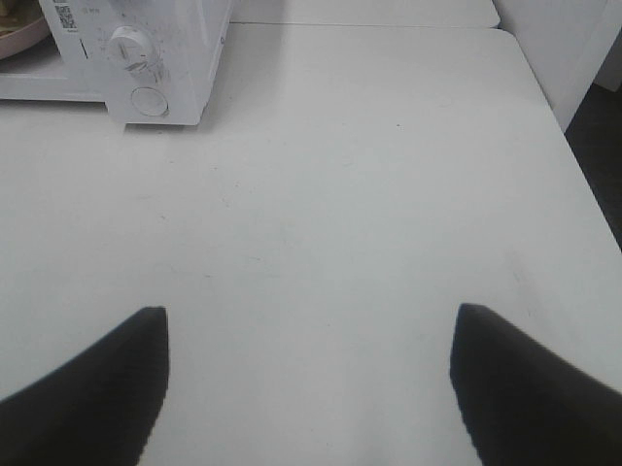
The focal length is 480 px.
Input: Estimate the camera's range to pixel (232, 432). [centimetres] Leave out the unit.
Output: 32.6
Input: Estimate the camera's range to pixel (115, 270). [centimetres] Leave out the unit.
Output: 41.2
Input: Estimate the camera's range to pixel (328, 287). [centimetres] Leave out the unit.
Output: 40.1
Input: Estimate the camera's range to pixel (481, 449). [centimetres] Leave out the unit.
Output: 10.6
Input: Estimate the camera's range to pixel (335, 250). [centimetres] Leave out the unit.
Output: 42.6
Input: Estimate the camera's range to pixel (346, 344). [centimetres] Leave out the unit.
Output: 36.8
